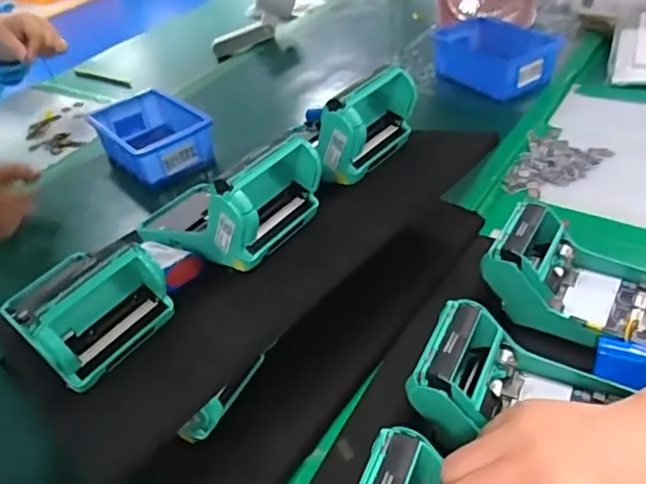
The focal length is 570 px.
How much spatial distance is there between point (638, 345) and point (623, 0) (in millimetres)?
624

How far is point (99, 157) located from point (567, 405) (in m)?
0.60

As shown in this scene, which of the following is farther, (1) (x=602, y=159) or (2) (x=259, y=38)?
(2) (x=259, y=38)

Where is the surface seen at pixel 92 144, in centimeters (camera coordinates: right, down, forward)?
(-28.8, -12.2, 70.8)

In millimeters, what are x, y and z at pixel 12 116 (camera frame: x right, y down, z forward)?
(-469, -190, 857)

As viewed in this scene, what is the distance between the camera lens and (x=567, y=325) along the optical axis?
39.9 cm

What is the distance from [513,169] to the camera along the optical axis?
1.958 ft

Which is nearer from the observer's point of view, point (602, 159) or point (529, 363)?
point (529, 363)

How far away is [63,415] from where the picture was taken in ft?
1.07

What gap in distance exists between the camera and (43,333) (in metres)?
0.29

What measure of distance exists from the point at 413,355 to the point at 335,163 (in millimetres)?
151

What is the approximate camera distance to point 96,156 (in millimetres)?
696

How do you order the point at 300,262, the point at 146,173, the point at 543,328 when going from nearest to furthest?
the point at 300,262, the point at 543,328, the point at 146,173

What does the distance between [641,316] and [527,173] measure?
0.22m

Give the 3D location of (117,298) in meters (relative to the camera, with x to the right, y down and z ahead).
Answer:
(-0.126, 0.035, 0.348)

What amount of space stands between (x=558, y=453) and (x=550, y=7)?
82.3cm

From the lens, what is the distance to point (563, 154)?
0.60 meters

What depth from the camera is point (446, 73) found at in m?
0.76

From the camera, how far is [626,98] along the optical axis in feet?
2.25

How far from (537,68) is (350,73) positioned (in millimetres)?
265

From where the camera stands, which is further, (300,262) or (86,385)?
(300,262)

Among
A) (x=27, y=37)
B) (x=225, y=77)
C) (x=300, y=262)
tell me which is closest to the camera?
(x=300, y=262)

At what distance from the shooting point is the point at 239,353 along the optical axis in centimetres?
30.4
